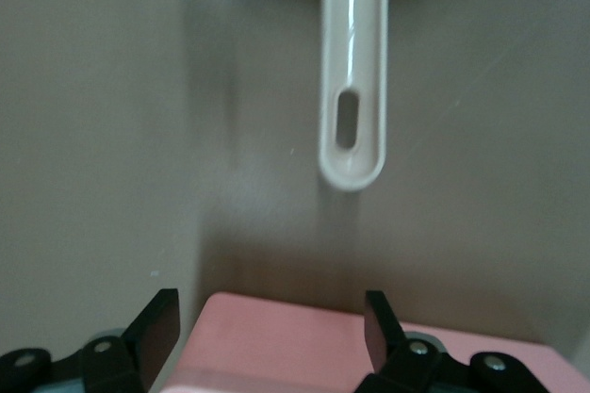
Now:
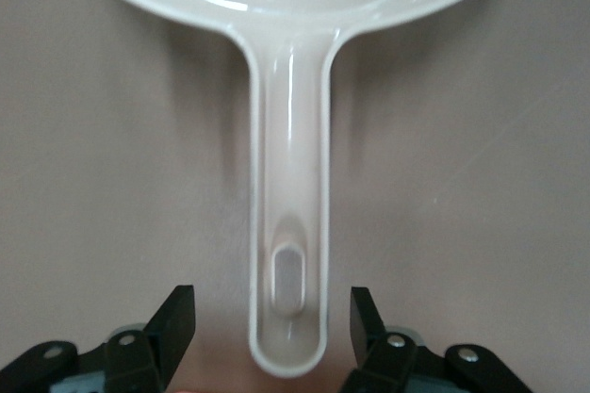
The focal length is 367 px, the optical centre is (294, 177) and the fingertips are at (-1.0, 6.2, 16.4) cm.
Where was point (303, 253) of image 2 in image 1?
[361, 97]
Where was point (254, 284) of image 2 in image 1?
[325, 114]
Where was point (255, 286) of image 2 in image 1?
[326, 115]
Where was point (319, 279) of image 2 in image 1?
[375, 116]
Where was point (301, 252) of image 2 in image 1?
[359, 94]
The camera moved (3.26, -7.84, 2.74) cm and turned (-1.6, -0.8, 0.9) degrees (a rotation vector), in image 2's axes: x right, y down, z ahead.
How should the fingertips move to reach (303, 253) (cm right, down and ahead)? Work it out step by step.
Same point in image 1: (361, 97)
Lens distortion: small
With the camera's turn undone = (361, 97) rotated by (1.6, 0.8, -0.9) degrees = (365, 85)
Shift in y = 85 - 253 = -168 px
Pixels from centre = 85 - 177 = -92 px
Depth = (focal length * move down - pixels from centre * move ahead) / shift = (367 * (-7.84) - (-92) * 2.74) / (-168) = (-2877.28 - (-252.08)) / (-168) = -2625.2 / (-168) = 15.6 cm
Right of the camera = (x - centre x) * depth / focal length = (303 - 294) * 15.6 / 367 = 0.4 cm
Down from the camera = (y - centre y) * depth / focal length = (253 - 177) * 15.6 / 367 = 3.2 cm
From the fingertips = (right, down, depth) - fingertips = (0.4, 3.2, 15.6) - (-1.0, 6.2, 16.4) = (1.4, -3.0, -0.8) cm
Between the fingers? no
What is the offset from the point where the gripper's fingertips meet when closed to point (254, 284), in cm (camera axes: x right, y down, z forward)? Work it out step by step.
Same point in image 1: (325, 114)
Lens distortion: small
With the camera's turn undone = (325, 114) rotated by (1.6, 0.8, -0.9) degrees = (329, 103)
Shift in y = 103 - 284 = -181 px
Pixels from centre = 103 - 177 = -74 px
Depth = (focal length * move down - pixels from centre * move ahead) / shift = (367 * (-7.84) - (-74) * 2.74) / (-181) = (-2877.28 - (-202.76)) / (-181) = -2674.52 / (-181) = 14.8 cm
Right of the camera = (x - centre x) * depth / focal length = (254 - 294) * 14.8 / 367 = -1.6 cm
Down from the camera = (y - centre y) * depth / focal length = (284 - 177) * 14.8 / 367 = 4.3 cm
From the fingertips = (right, down, depth) - fingertips = (-1.6, 4.3, 14.8) - (-1.0, 6.2, 16.4) = (-0.6, -1.9, -1.6) cm
Between the fingers? no
